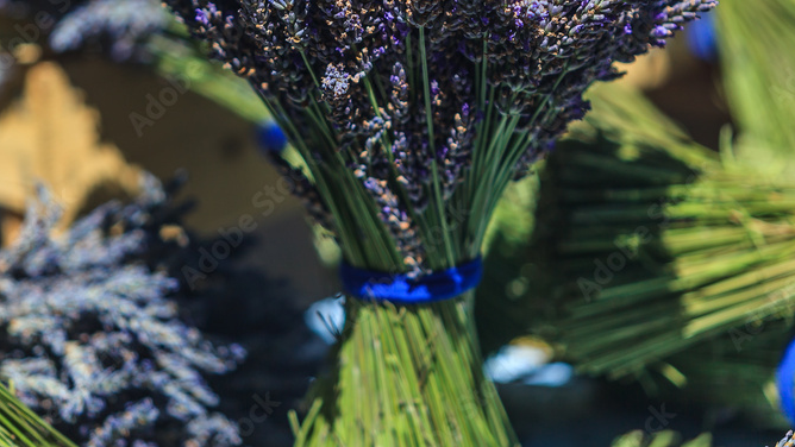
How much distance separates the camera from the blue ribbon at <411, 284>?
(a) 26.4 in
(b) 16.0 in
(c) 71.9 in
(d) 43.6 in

(b)

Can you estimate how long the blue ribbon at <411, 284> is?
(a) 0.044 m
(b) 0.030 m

(a)

